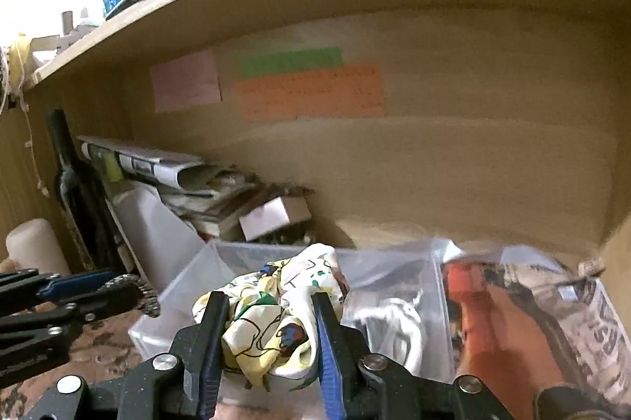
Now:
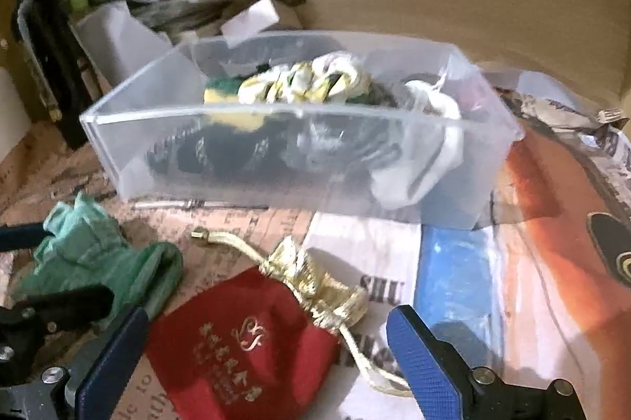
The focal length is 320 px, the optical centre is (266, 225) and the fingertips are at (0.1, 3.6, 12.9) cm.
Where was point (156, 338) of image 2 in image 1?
out of view
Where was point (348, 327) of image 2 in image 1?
out of view
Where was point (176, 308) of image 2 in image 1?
out of view
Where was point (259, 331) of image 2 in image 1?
out of view
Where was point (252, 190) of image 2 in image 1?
[258, 396]
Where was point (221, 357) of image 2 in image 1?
out of view
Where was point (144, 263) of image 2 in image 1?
out of view
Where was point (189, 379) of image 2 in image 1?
out of view
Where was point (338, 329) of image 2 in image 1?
out of view
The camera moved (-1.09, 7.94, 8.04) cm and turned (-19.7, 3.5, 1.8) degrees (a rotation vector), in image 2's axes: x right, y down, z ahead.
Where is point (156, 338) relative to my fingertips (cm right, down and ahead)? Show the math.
Match in image 1: out of view, so can't triangulate
Estimated depth ≈ 13.4 cm
Right of the camera ≈ -5.1 cm
Down from the camera ≈ 5.2 cm
From the fingertips = (right, down, depth) − fingertips = (-5.1, 5.2, 13.4) − (0.1, 3.6, 12.9) = (-5.2, 1.6, 0.5) cm
If I closed now, would that point be between the fingertips? no
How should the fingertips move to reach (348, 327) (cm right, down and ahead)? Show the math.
Match in image 1: out of view, so can't triangulate
Estimated depth ≈ 12.9 cm
Right of the camera ≈ 3.5 cm
Down from the camera ≈ 4.4 cm
From the fingertips = (right, down, depth) − fingertips = (3.5, 4.4, 12.9) − (0.1, 3.6, 12.9) = (3.4, 0.8, 0.0) cm
If I closed now, would that point be between the fingertips? maybe
